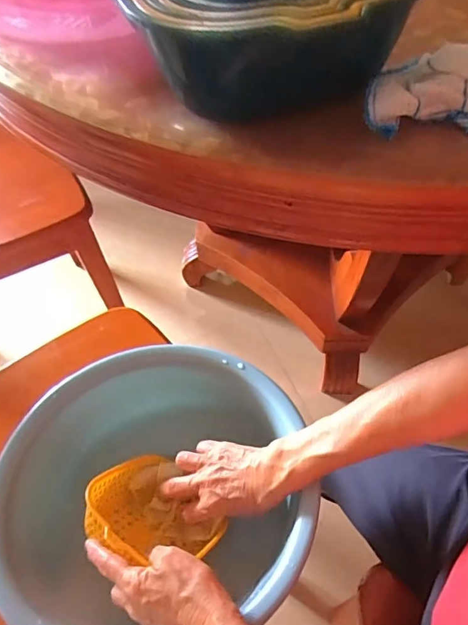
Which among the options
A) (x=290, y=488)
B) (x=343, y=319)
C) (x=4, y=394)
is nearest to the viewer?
(x=290, y=488)

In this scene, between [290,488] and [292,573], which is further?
[290,488]

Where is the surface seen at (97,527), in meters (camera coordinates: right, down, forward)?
(-0.124, 0.202, 0.412)

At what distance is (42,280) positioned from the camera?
149.3 centimetres

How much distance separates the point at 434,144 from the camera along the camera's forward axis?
14.89 inches

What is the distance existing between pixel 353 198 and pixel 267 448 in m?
0.25

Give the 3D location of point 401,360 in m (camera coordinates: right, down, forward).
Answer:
(0.601, 0.179, 1.551)

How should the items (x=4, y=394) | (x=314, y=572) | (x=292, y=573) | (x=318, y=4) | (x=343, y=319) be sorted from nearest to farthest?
(x=318, y=4) → (x=292, y=573) → (x=4, y=394) → (x=314, y=572) → (x=343, y=319)

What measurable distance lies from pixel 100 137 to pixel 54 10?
6.16 inches

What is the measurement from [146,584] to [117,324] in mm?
420

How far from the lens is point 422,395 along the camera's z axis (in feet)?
1.15

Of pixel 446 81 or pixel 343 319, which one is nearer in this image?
pixel 446 81

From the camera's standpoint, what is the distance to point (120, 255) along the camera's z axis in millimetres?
1510

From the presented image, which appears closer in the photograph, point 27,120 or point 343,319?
point 27,120

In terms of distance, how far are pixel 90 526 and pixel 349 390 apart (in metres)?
0.78

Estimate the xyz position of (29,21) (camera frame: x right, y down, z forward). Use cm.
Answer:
(-19.9, -28.2, 50.7)

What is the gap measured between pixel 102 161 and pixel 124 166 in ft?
0.09

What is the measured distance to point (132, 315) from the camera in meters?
0.72

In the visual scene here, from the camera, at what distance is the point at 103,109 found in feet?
1.41

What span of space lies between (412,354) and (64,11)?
4.582ft

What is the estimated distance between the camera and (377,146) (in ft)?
1.25

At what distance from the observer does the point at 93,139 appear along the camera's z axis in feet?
1.44

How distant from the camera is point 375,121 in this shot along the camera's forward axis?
374 millimetres
